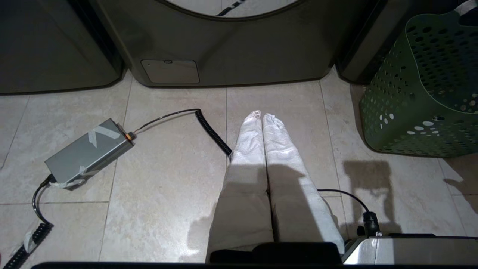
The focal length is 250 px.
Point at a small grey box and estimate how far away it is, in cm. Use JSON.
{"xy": [97, 148], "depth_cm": 69.8}
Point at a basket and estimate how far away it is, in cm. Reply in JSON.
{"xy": [419, 102], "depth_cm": 50.8}
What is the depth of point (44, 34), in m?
0.617
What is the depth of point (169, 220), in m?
0.677
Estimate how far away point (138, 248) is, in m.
0.649
